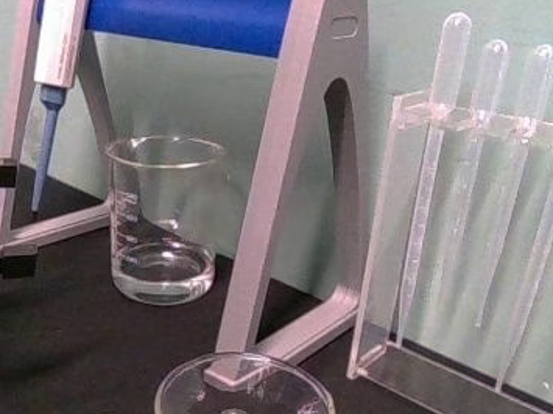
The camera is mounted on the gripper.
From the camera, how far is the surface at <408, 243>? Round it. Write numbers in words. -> Sixteen inches
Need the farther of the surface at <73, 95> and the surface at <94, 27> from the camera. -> The surface at <73, 95>
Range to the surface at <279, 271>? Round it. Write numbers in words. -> Twenty-one inches
